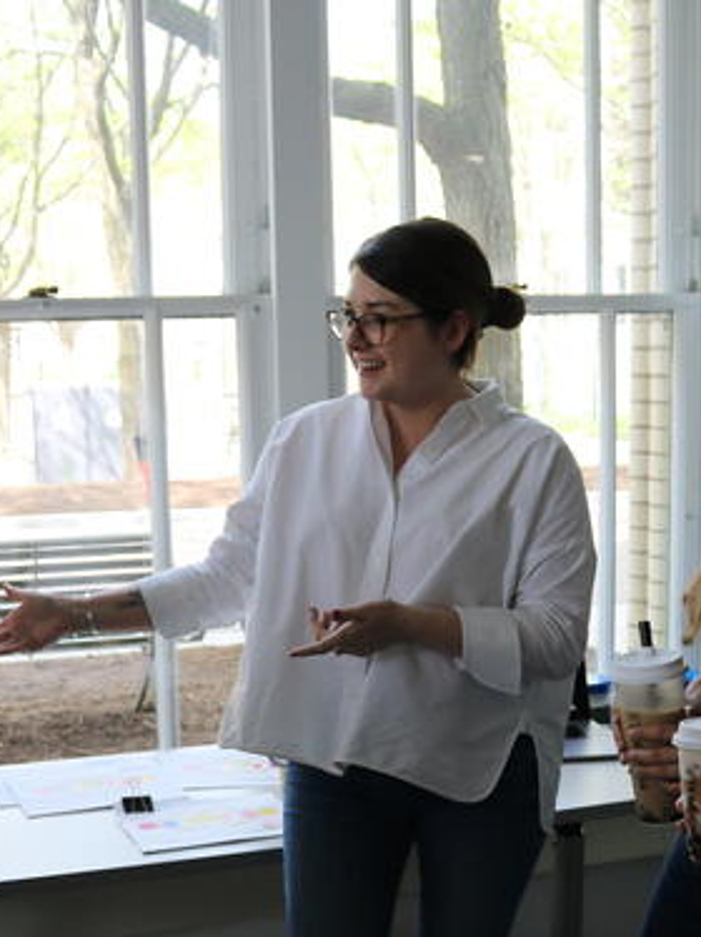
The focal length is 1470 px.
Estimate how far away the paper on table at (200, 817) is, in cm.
232.0
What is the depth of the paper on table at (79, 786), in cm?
253.1
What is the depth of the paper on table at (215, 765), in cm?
261.5
